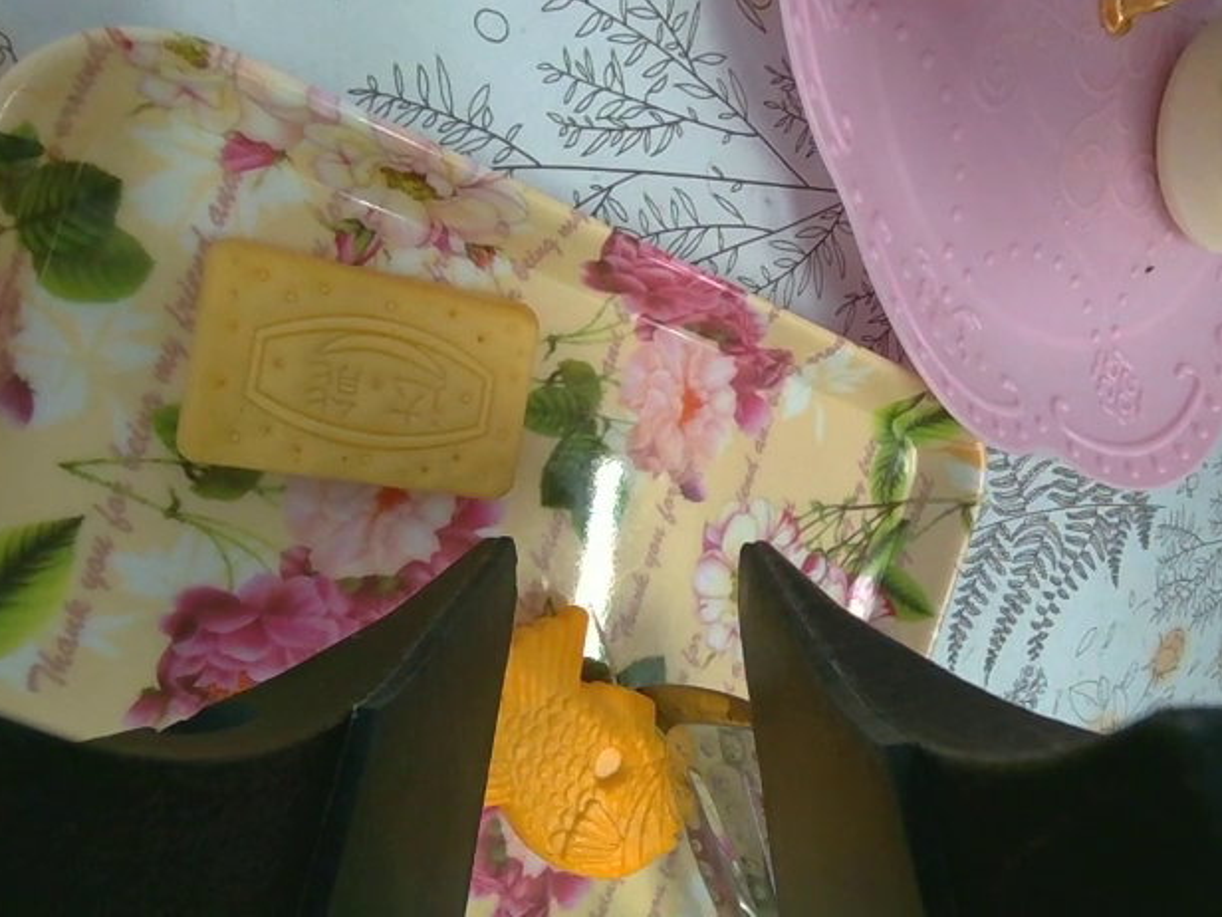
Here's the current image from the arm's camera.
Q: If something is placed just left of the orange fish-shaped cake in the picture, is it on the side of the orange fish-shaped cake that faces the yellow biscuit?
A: yes
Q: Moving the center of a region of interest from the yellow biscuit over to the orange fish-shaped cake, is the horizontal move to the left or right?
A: right
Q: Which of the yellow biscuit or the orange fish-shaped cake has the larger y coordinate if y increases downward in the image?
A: the orange fish-shaped cake
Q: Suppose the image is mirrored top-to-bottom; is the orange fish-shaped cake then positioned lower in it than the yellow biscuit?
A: no
